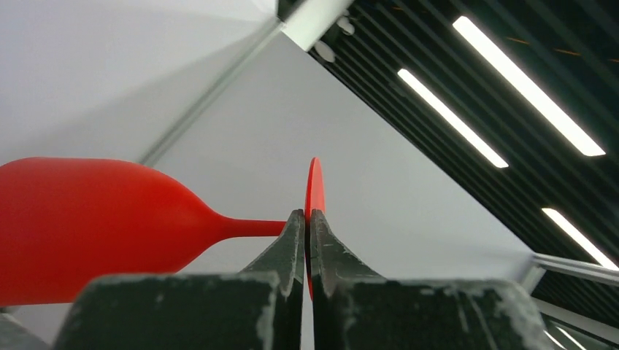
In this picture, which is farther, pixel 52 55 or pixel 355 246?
pixel 355 246

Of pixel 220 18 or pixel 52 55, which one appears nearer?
pixel 52 55

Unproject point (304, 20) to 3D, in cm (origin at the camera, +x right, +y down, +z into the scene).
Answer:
(-4.9, -73.2, 147.3)

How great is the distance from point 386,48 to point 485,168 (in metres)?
1.37

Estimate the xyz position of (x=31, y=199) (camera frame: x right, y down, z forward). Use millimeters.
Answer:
(-109, 9, 119)

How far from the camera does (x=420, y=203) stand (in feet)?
2.93

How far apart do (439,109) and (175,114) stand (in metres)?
2.29

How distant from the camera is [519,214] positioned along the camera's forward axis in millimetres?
2940

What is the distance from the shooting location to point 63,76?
1.331 ft

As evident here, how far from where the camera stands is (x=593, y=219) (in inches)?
93.84

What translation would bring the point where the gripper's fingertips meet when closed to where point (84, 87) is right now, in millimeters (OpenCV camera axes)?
(-331, -146, 302)

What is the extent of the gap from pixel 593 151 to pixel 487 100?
2.211 feet

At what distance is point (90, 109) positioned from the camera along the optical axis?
492 mm

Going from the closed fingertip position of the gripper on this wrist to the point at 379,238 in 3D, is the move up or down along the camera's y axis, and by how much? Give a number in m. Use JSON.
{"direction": "down", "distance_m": 0.152}

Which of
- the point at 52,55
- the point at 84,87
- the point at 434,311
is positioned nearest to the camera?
the point at 434,311

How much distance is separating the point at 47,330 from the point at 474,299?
1.00 meters

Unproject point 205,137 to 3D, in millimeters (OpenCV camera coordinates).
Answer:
(-282, -100, 813)

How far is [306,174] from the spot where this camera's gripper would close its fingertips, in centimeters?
70.0

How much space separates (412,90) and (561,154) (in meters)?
1.14

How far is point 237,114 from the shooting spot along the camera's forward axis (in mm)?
830

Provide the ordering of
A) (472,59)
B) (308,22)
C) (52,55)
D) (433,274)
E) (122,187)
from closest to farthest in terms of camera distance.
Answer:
1. (122,187)
2. (52,55)
3. (433,274)
4. (308,22)
5. (472,59)

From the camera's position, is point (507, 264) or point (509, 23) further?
point (509, 23)

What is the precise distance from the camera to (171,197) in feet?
0.46

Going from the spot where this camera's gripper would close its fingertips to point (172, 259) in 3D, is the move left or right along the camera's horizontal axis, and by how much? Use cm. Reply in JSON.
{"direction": "left", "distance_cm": 6.0}

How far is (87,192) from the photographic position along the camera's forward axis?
12.6cm

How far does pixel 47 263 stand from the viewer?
0.387 ft

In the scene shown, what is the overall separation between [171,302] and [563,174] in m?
2.84
